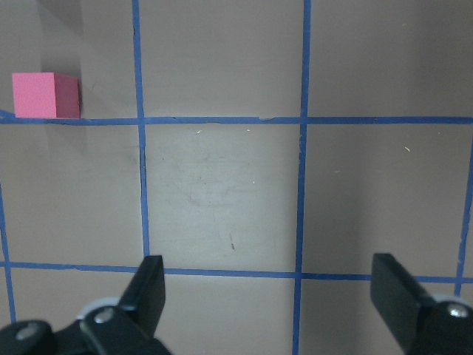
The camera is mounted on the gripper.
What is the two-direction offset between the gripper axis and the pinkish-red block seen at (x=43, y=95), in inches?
To center the pinkish-red block seen at (x=43, y=95) on the tool axis, the gripper moves 11.3in to the left and 3.2in up.
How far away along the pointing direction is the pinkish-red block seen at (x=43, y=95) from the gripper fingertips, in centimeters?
Ignoring sideways offset, the pinkish-red block seen at (x=43, y=95) is ahead of the fingertips along the gripper's axis by 31.9cm.
